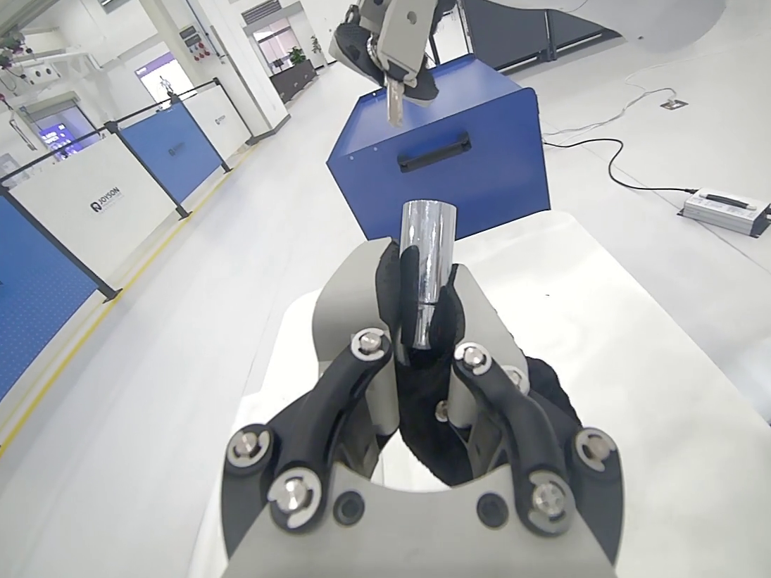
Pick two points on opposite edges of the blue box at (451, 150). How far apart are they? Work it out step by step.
Physical span ≈ 40.5 cm
Edge pixels: (338, 188), (538, 122)
Span in pixels = √((538 − 338)² + (188 − 122)²) = 211 px
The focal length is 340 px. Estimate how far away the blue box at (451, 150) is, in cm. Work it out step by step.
Depth = focal length × physical span / span in pixels = 340 × 40.5 / 211 = 65.3 cm
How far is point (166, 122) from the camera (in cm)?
404.8
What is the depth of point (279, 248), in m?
2.391
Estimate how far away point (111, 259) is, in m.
2.948
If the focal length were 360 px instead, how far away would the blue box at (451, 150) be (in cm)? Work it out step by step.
Depth = focal length × physical span / span in pixels = 360 × 40.5 / 211 = 69.1 cm
